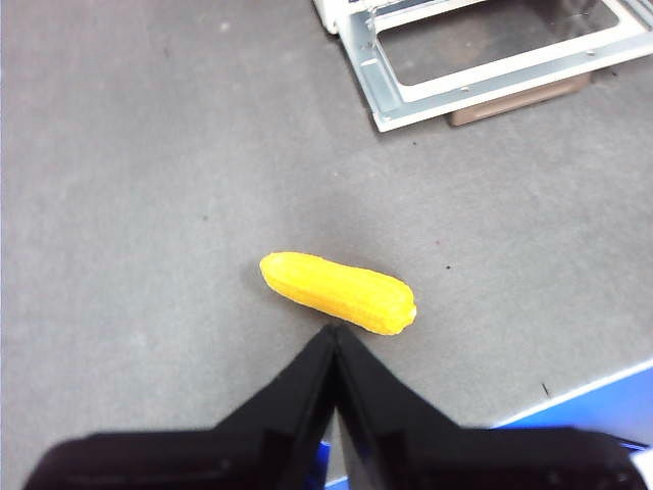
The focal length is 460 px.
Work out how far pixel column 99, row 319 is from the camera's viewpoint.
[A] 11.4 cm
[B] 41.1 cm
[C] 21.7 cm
[B]
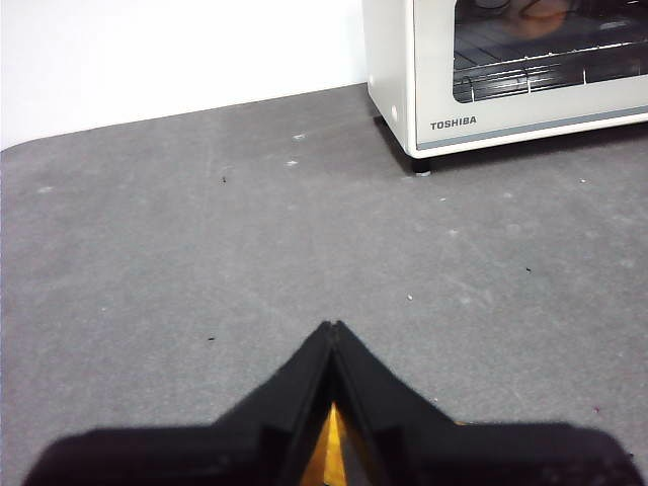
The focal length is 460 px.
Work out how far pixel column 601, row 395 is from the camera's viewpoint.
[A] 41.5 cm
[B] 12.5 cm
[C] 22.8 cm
[C]
